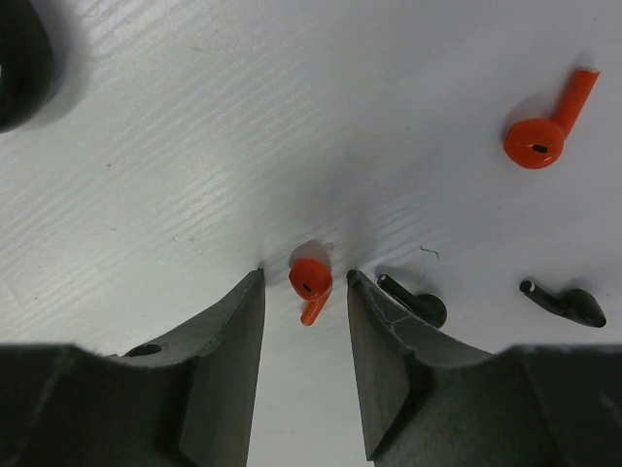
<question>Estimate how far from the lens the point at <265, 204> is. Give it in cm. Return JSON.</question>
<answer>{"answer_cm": 13.6}</answer>
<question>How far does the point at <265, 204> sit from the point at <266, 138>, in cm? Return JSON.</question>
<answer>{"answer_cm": 2.4}</answer>
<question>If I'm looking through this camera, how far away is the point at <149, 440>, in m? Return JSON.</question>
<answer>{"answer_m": 0.049}</answer>
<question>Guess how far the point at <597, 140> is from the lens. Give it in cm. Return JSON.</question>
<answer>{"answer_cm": 12.4}</answer>
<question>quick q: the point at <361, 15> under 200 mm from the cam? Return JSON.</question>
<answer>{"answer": true}</answer>
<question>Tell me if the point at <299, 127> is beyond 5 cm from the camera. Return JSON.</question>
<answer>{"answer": true}</answer>
